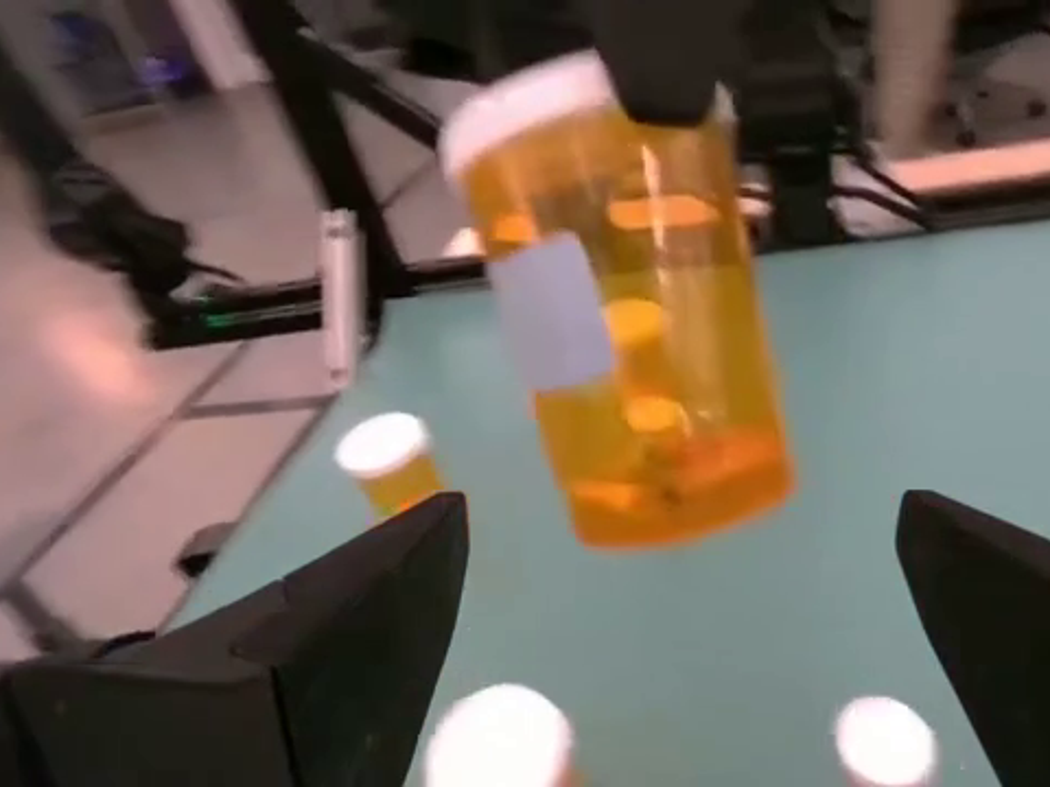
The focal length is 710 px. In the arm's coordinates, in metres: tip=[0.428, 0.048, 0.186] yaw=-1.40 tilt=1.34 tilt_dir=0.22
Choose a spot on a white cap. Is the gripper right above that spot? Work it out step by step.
White cap: at (502, 742)
Spot straight below the gripper: (682, 516)
Error right in the image ~ -0.076 m
Error up in the image ~ 0.044 m, ignoring height (the point only appears below the landing spot because of the viewpoint)
Image right, in the arm's axes = (cos(yaw), sin(yaw)) = (cos(-1.40), sin(-1.40)) = (0.170, -0.985)
Image up, in the arm's axes = (-sin(yaw), cos(yaw)) = (0.985, 0.170)
Move = error right * image right + error up * image up = -0.076 * (0.170, -0.985) + 0.044 * (0.985, 0.170) = (0.030, 0.082) m
Target = tip + move = (0.428, 0.048) + (0.030, 0.082) = (0.458, 0.130) m
Length of the move = sqrt(0.030**2 + 0.082**2) = 0.087 m
Lined up (within 0.02 m)? 0.087 >= 0.02, so no
